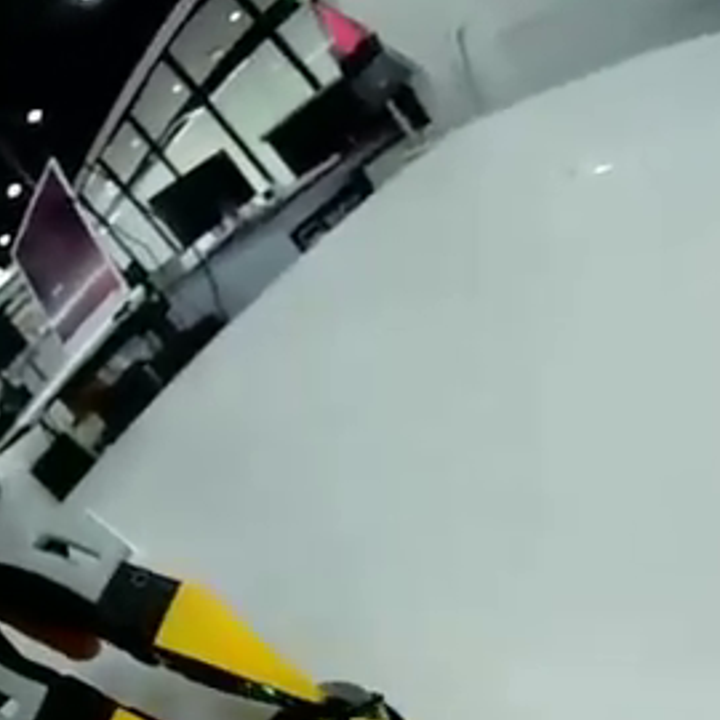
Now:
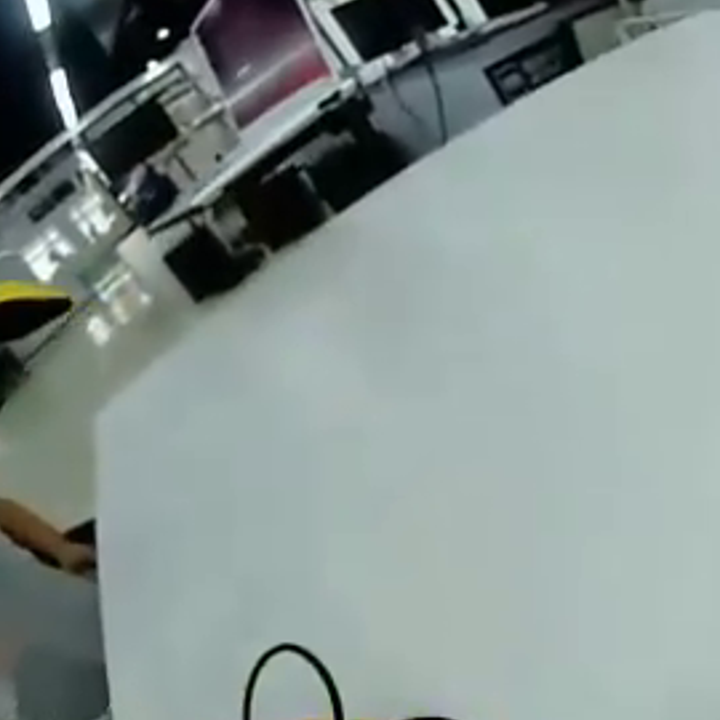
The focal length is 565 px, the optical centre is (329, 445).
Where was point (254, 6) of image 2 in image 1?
[58, 230]
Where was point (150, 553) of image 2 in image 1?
hidden
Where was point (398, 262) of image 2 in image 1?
[173, 446]
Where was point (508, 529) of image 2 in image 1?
hidden
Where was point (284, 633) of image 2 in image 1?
out of view
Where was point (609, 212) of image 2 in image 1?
[313, 365]
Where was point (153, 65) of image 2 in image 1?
out of view
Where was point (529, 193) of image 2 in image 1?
[266, 363]
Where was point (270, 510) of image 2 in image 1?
hidden
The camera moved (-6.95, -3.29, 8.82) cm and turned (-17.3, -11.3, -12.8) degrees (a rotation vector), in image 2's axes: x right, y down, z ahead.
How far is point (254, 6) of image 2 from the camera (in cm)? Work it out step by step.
In image 1: (58, 230)
Lens distortion: too large to triangulate
Estimated depth ≈ 56.1 cm
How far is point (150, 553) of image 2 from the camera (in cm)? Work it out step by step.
In image 1: hidden, so can't triangulate
Estimated depth ≈ 28.0 cm
